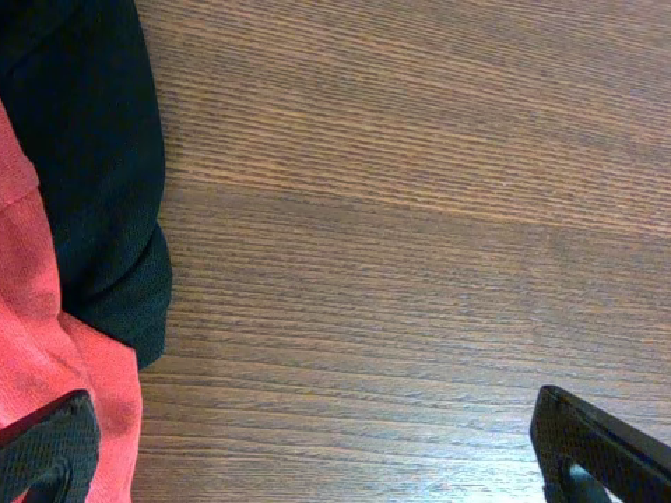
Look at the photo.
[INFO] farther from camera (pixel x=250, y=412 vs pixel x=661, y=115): pixel x=661, y=115
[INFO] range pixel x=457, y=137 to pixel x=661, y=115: 10 centimeters
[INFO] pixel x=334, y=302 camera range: 18 centimeters
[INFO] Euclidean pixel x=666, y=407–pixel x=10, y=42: 30 centimeters
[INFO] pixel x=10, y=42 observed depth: 14 centimeters
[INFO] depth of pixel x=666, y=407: 21 centimeters
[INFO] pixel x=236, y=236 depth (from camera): 17 centimeters
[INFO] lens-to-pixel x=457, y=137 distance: 19 centimeters
